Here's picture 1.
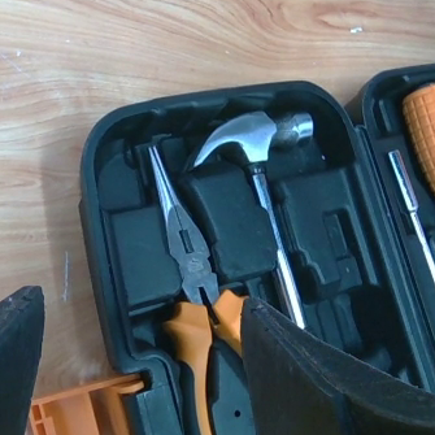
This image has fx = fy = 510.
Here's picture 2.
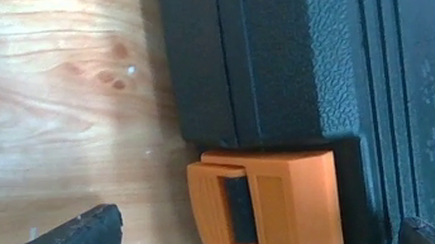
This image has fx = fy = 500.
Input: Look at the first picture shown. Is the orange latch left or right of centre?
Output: Left
